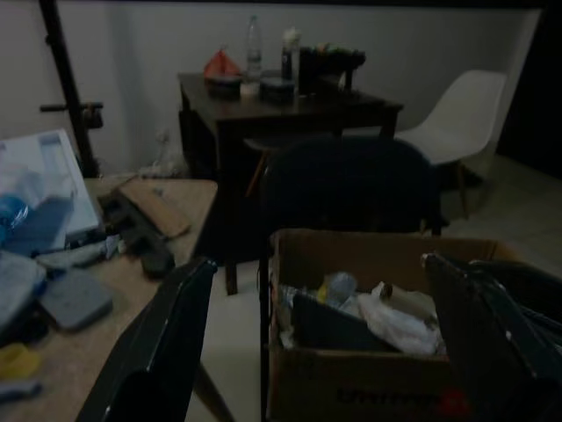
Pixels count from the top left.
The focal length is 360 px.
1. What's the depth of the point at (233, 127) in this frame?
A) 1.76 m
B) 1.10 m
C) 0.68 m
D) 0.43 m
B) 1.10 m
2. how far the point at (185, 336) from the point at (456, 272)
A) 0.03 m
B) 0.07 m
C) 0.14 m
B) 0.07 m
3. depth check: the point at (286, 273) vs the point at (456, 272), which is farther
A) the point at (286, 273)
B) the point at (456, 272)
A) the point at (286, 273)
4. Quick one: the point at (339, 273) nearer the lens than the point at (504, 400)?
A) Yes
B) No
B) No
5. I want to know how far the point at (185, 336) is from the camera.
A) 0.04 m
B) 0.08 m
B) 0.08 m
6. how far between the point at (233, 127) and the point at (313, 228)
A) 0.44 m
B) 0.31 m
A) 0.44 m
